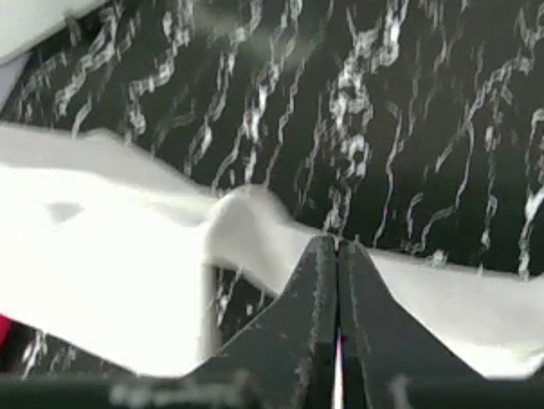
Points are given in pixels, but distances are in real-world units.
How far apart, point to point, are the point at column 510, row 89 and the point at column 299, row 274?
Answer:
About 604 millimeters
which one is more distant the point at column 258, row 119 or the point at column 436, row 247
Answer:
The point at column 258, row 119
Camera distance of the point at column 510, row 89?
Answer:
About 666 millimeters
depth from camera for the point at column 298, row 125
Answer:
About 761 millimeters
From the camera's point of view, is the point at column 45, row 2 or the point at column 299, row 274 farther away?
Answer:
The point at column 45, row 2
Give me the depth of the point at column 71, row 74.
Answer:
About 949 millimeters
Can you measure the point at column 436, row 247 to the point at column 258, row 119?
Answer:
About 259 millimeters
